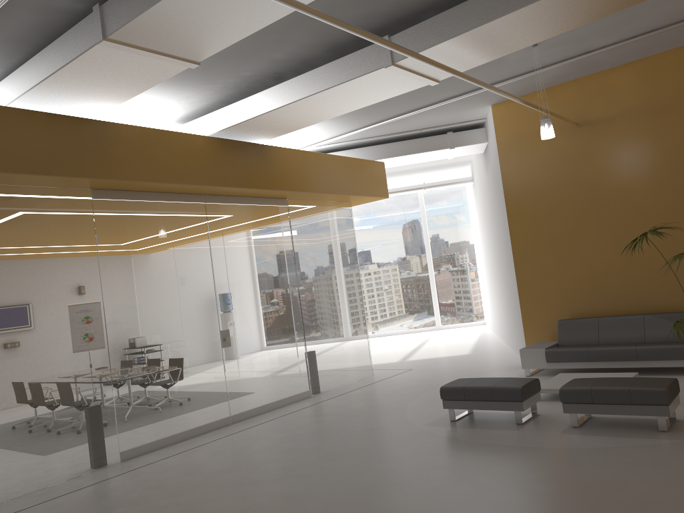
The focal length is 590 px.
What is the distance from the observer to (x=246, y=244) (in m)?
9.02

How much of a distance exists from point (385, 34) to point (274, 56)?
1.32m

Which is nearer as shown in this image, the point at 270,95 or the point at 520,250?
the point at 270,95

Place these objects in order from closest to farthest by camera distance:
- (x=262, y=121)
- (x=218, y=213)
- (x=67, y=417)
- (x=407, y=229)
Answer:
(x=67, y=417) → (x=262, y=121) → (x=218, y=213) → (x=407, y=229)

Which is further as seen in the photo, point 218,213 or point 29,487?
point 218,213

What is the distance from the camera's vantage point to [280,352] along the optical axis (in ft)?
30.5

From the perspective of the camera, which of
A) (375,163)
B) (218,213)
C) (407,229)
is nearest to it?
(218,213)

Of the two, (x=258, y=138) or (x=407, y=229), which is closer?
(x=258, y=138)

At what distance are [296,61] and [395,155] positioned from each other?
4781 millimetres

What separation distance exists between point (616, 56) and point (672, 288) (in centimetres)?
347

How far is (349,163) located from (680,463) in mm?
7151

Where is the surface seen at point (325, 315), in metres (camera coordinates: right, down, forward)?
(-0.28, 1.02, 10.22)

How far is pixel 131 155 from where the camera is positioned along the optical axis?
280 inches

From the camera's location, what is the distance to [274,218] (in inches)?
377

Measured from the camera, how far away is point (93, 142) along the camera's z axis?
265 inches

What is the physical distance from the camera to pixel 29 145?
617 cm

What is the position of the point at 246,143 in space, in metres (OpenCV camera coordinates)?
(-1.39, -1.64, 8.60)

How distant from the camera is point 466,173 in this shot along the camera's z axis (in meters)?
17.2

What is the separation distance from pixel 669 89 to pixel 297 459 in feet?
24.0

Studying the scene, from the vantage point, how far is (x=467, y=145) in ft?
37.7

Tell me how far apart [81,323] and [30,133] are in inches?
86.0

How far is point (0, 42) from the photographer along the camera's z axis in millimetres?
5754

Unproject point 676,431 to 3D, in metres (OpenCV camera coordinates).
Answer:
(3.10, 1.62, 5.49)
